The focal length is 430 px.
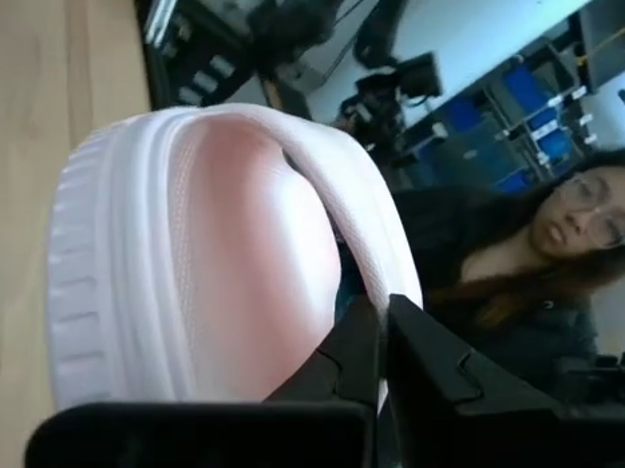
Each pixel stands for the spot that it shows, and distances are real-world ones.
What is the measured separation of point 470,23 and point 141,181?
10.662ft

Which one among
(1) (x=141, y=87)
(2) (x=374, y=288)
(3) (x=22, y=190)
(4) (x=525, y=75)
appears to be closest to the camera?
(2) (x=374, y=288)

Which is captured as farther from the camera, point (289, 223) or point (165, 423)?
point (289, 223)

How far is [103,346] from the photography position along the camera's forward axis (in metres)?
0.093

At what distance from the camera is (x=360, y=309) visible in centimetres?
9.0

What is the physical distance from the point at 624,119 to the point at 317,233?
4.074 meters

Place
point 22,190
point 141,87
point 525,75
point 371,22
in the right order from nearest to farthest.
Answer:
point 22,190 → point 141,87 → point 371,22 → point 525,75

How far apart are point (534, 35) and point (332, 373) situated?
351.8 centimetres

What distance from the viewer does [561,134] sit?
3.173 m

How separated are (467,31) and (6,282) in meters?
3.179

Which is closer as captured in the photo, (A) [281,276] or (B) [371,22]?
(A) [281,276]

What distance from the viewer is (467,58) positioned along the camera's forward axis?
3.001 m

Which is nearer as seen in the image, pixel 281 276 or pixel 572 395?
pixel 281 276

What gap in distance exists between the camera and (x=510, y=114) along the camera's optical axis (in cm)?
318.7

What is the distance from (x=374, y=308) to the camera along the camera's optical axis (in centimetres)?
9.2

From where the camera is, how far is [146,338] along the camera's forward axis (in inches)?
3.67

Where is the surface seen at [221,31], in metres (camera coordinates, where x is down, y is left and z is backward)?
(-0.354, 0.158, -0.763)

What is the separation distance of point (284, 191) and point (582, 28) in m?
3.844

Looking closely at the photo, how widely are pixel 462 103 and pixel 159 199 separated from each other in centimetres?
353.7

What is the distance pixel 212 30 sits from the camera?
2.463ft

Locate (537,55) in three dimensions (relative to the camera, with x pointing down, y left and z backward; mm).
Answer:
(-1309, -1648, -3100)

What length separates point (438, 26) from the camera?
9.285 feet

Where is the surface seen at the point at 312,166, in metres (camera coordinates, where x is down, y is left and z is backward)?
(-0.017, 0.000, -0.108)
